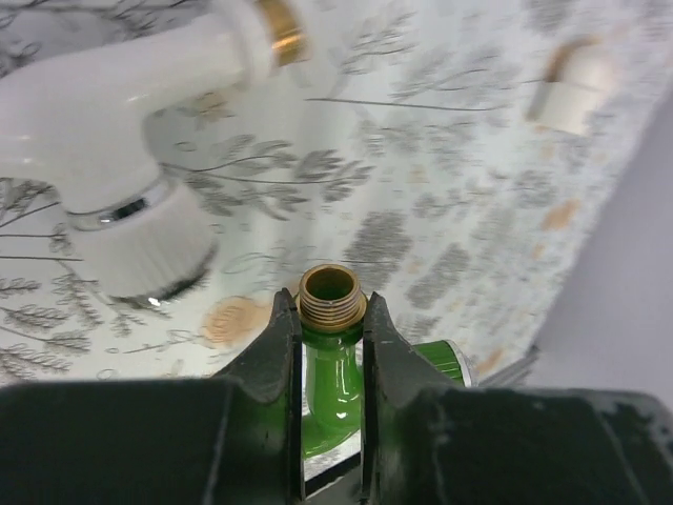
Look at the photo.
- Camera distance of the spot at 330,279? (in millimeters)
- Roughly 144 mm
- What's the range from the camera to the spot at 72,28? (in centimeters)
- Roughly 11.1 cm
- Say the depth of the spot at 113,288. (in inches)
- Roughly 4.7 in
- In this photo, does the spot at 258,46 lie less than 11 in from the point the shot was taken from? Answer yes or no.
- Yes
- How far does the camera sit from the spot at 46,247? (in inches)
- Roughly 5.1 in
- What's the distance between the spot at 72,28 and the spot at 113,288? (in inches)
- Roughly 2.8 in
